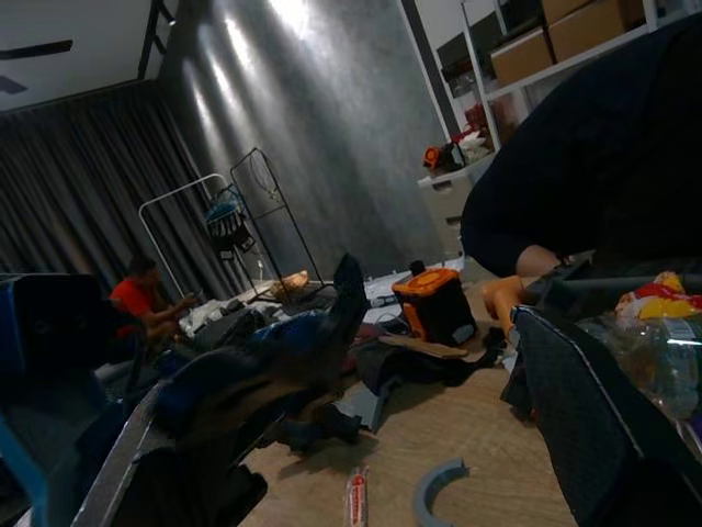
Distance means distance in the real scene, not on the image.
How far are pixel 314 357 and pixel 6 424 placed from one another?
0.150 m

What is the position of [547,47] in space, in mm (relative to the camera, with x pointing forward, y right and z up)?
(1327, 593, 624)

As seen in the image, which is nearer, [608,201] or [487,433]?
[487,433]

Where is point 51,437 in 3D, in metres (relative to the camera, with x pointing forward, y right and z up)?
(0.174, -0.119, -0.072)

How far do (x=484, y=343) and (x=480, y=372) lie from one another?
56 mm

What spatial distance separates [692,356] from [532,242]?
0.490 metres

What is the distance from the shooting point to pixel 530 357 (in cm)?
9.8

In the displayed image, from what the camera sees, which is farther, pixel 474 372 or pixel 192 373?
pixel 474 372

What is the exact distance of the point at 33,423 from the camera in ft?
0.564

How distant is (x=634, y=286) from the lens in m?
0.404

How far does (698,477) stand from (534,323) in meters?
0.041

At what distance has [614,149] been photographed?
0.595m

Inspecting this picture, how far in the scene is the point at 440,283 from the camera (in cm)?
51.6

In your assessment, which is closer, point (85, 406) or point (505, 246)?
point (85, 406)

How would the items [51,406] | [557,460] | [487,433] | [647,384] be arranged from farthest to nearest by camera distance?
[487,433] → [647,384] → [51,406] → [557,460]

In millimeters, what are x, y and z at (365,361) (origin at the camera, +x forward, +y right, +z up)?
(513, 17, -123)

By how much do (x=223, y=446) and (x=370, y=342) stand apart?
52.9 centimetres

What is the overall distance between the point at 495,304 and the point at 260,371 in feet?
1.690

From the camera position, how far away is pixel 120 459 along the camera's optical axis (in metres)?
0.066

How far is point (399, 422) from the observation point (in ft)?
1.483

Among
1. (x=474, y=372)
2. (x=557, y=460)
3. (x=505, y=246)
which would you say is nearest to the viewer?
(x=557, y=460)

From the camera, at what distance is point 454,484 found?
0.342 m

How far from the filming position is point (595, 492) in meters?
0.071
